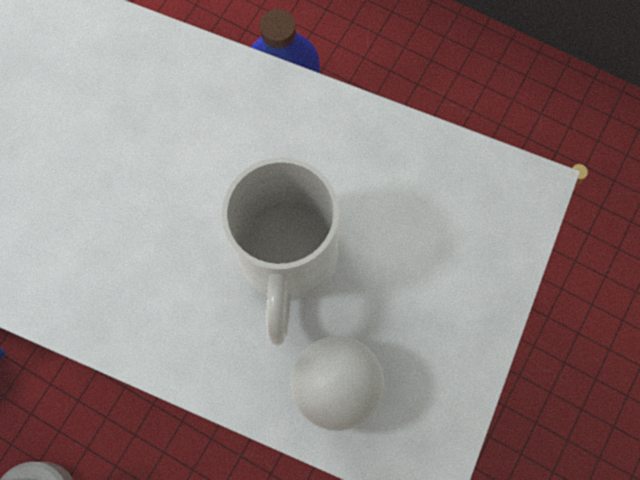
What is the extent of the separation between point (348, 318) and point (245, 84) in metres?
0.19

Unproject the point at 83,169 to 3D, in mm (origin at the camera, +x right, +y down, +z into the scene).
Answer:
(-166, -49, 544)

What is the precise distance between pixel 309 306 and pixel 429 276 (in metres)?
0.08

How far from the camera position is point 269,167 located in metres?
0.45

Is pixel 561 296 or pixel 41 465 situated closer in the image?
pixel 41 465

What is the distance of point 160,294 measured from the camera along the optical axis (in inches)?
20.38

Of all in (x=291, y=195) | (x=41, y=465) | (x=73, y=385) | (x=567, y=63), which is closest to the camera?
(x=291, y=195)

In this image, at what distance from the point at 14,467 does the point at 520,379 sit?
0.50 metres

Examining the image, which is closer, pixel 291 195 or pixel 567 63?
pixel 291 195

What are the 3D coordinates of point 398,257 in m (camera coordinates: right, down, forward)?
(0.053, 0.012, 0.522)

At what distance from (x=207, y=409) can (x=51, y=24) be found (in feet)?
1.01

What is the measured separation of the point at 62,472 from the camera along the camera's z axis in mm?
745

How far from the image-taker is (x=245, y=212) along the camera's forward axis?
493 millimetres

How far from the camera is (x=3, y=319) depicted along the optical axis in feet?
1.69

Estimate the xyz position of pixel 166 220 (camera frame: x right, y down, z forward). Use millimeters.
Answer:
(-105, -13, 532)

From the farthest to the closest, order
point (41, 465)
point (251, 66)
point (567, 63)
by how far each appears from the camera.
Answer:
point (567, 63) > point (41, 465) > point (251, 66)

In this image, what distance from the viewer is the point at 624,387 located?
778mm

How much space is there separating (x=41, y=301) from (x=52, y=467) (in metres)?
0.29

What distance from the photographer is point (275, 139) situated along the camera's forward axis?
0.55 m

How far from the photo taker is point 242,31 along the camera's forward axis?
0.90m

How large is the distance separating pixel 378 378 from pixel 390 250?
0.331ft

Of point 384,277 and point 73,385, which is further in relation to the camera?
point 73,385

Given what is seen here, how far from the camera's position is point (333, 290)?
517mm
